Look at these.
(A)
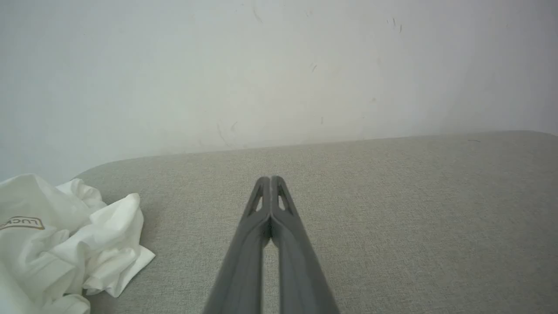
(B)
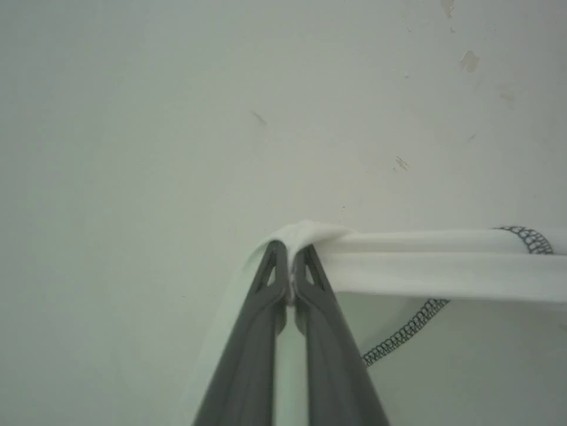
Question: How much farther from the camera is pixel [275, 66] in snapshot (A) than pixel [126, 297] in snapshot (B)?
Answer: 22 centimeters

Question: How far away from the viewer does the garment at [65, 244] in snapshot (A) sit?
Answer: 19 centimeters

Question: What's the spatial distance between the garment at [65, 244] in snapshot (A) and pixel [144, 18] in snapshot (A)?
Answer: 42 centimeters

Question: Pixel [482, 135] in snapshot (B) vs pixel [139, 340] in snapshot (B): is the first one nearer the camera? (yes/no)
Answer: yes

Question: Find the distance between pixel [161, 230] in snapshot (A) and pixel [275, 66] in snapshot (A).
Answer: 38 centimeters

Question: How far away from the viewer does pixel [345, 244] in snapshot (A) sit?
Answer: 23 centimeters

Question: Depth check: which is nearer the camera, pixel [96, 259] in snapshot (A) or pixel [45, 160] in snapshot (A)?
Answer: pixel [96, 259] in snapshot (A)

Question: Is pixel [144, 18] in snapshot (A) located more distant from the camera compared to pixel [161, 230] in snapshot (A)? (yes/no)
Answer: yes

